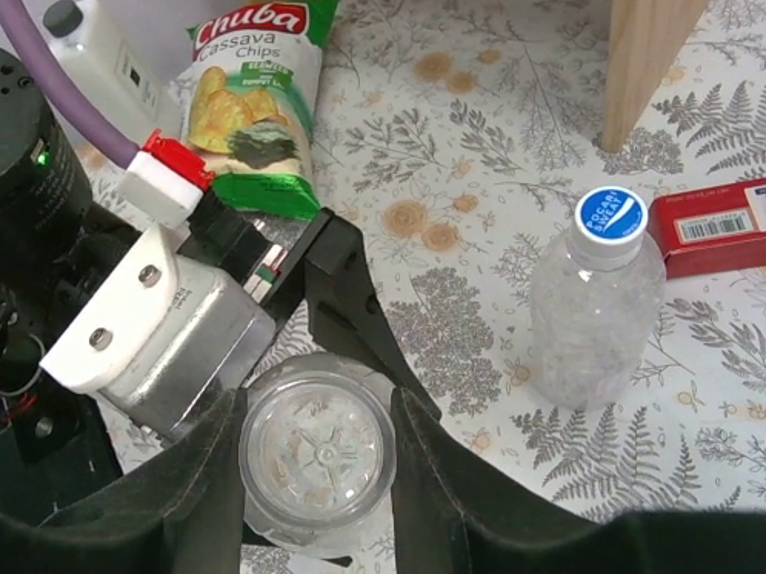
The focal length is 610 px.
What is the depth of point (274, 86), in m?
0.547
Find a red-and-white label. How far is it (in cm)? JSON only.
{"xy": [263, 17], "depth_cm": 58.7}
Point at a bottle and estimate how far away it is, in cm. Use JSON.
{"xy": [599, 276], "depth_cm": 27.8}
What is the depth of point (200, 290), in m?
0.146
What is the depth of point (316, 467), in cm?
13.5
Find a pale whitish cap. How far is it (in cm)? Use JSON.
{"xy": [609, 214], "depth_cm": 25.6}
